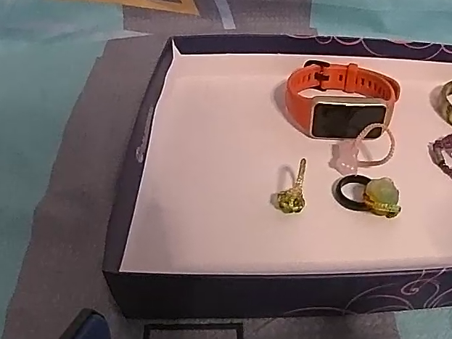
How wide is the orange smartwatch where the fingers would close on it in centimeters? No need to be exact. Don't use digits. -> Six centimetres.
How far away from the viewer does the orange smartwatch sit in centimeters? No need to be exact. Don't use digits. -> Twenty-four centimetres.
